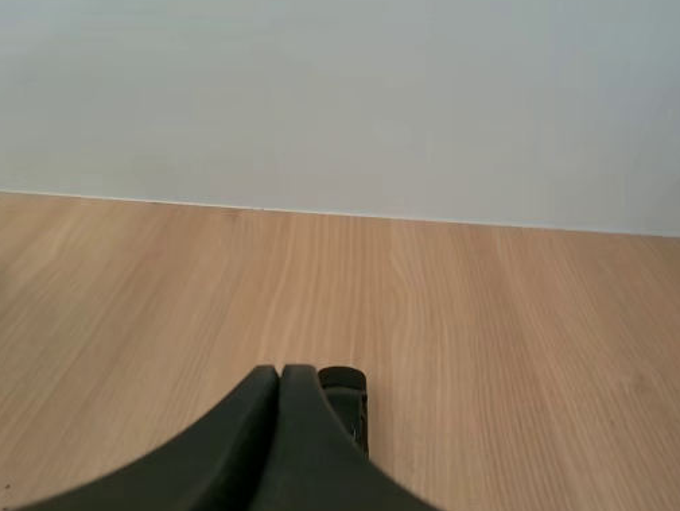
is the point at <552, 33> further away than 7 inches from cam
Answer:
yes
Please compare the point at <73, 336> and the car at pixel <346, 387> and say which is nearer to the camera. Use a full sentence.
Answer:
Of the point at <73, 336> and the car at pixel <346, 387>, the camera is closer to the car at pixel <346, 387>.
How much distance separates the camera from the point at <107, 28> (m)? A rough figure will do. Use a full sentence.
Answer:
Seen from the camera, the point at <107, 28> lies at a depth of 0.37 metres.
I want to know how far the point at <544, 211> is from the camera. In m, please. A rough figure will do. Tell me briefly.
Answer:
The point at <544, 211> is at a depth of 0.43 metres.
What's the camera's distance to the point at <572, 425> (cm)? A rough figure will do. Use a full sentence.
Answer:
Relative to the camera, the point at <572, 425> sits at a depth of 27 centimetres.
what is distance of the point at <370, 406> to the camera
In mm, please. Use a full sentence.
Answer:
In this image, the depth of the point at <370, 406> is roughly 279 millimetres.
